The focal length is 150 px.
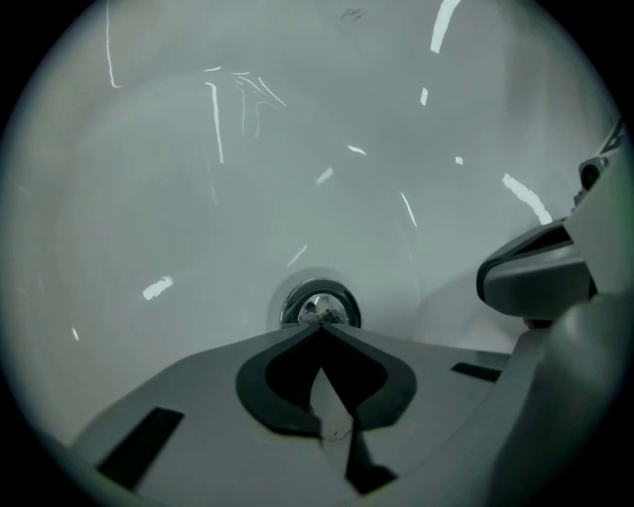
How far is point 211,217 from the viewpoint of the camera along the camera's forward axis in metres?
0.12

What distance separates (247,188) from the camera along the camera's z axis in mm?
129

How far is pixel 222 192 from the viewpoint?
0.12 meters

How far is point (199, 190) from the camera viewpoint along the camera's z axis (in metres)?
0.12

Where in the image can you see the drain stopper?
[319,306]

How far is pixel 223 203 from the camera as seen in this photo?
0.402ft
